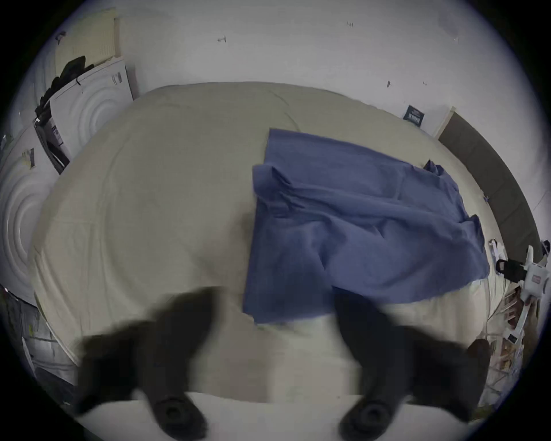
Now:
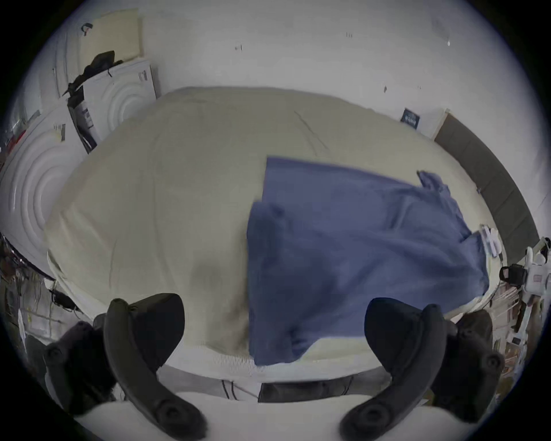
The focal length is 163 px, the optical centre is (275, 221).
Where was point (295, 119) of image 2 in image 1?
[285, 123]
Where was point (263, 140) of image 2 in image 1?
[237, 163]
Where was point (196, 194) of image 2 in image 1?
[140, 271]
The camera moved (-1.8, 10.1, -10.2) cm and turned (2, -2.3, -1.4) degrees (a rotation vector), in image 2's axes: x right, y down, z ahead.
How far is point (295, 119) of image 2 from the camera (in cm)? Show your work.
Same point in image 1: (285, 123)
Lens distortion: too large to triangulate
Estimated depth ≈ 42.8 cm
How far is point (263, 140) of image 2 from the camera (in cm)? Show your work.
Same point in image 1: (237, 163)
Lens distortion: too large to triangulate
Estimated depth ≈ 33.6 cm
